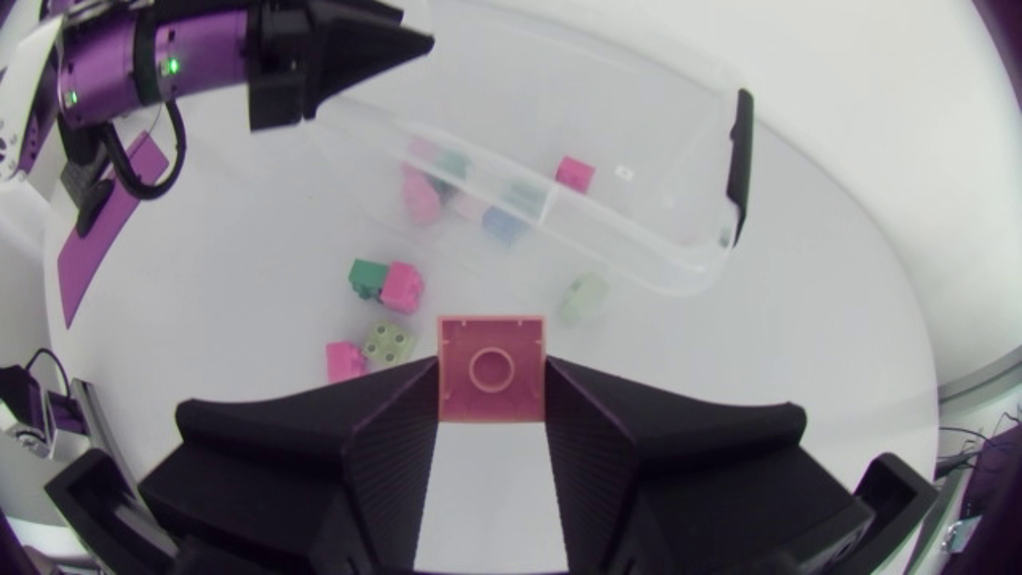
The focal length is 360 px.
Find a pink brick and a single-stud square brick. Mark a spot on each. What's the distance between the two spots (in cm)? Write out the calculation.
Pink brick: pixel (403, 285), depth ≈ 26.6 cm
Single-stud square brick: pixel (491, 345), depth ≈ 9.8 cm
Difference across the image ≈ 6.9 cm
Depth difference = 26.6 − 9.8 = 16.8 cm
Straight-line distance = √(difference across the image² + depth difference²) = √(6.9² + 16.8²) = 18.2 cm
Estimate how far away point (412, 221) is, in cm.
32.6
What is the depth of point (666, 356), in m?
0.275
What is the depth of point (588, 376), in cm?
7.7
